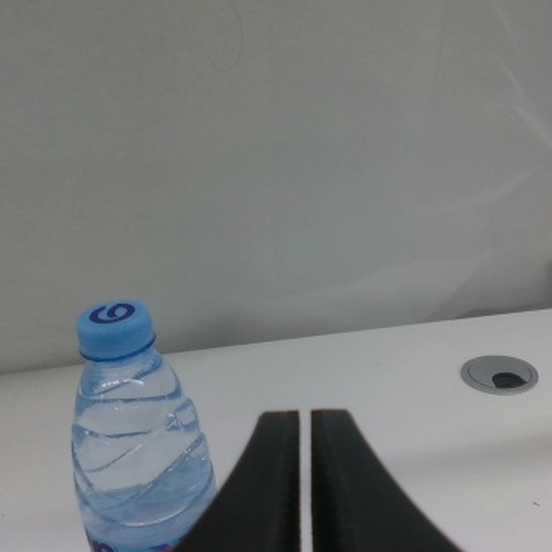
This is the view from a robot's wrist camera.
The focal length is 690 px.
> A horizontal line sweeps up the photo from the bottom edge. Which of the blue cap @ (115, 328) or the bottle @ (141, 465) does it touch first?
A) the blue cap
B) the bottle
B
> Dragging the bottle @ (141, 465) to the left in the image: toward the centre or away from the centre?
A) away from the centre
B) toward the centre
A
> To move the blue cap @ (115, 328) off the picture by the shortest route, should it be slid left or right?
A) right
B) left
B
